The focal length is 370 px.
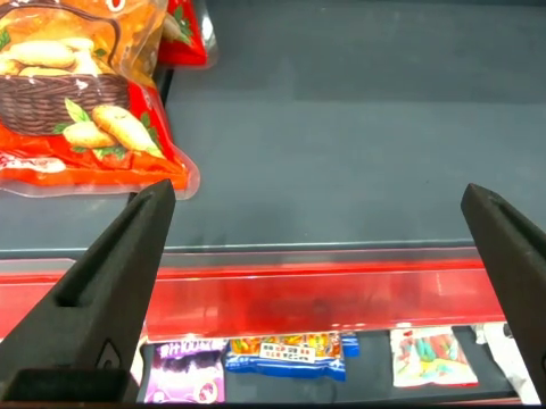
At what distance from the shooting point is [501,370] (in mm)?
497

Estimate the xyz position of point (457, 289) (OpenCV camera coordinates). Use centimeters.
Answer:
(9.4, 4.3, 18.4)

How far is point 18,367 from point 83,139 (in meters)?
0.142

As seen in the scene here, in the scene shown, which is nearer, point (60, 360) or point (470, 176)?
point (60, 360)

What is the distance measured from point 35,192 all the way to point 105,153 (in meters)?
0.044

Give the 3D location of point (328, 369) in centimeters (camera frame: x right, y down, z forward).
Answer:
(7.4, 22.1, 48.8)

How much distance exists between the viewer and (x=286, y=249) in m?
0.183

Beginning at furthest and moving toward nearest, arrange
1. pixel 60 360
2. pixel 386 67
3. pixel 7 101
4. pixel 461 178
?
pixel 386 67
pixel 461 178
pixel 7 101
pixel 60 360

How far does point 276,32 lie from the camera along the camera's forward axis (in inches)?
12.83

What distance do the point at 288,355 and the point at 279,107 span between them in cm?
36.2

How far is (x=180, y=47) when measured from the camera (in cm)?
26.1

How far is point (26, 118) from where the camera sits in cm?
17.8

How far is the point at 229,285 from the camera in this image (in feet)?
0.584

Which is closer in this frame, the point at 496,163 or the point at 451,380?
the point at 496,163

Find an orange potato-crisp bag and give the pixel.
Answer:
(43,102)

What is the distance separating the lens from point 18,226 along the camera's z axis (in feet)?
0.615

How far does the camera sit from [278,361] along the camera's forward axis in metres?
0.491

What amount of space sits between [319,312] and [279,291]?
2.4cm
